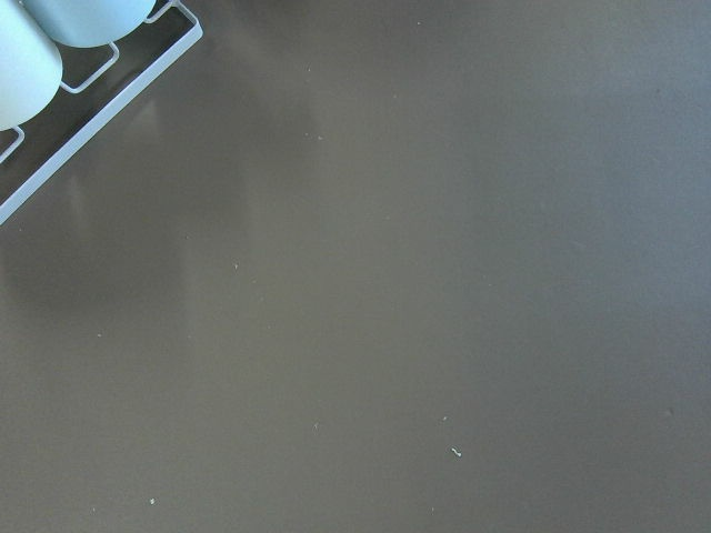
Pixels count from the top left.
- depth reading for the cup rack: 36 centimetres
